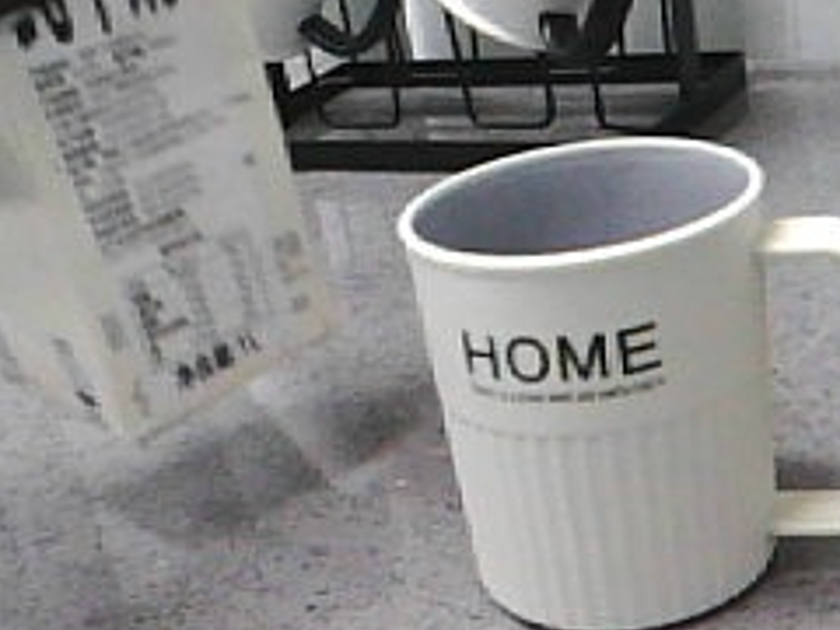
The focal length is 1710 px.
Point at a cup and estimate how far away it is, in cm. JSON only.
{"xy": [607, 379], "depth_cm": 34.8}
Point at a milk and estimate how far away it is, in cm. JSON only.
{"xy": [113, 190], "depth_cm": 41.9}
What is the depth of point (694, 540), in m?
0.378
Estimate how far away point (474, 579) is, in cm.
43.0
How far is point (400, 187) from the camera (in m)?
0.741
